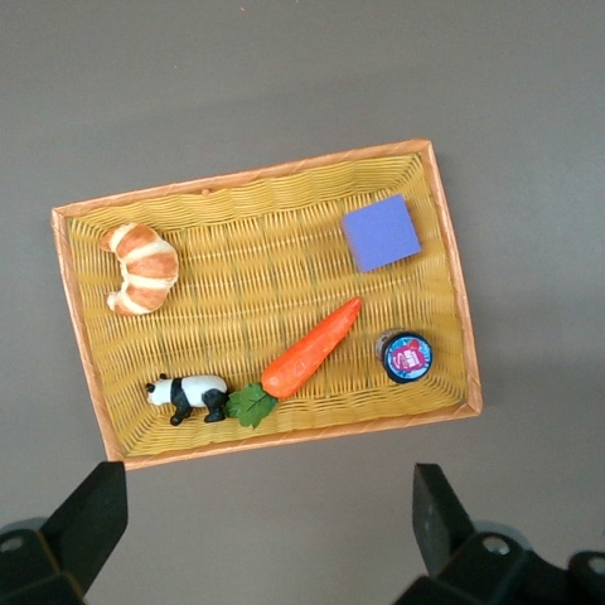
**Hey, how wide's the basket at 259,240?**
about 27.8 cm

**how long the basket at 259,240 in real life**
about 39.8 cm

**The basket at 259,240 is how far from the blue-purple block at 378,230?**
about 14.1 cm

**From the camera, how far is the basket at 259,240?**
about 55.1 cm

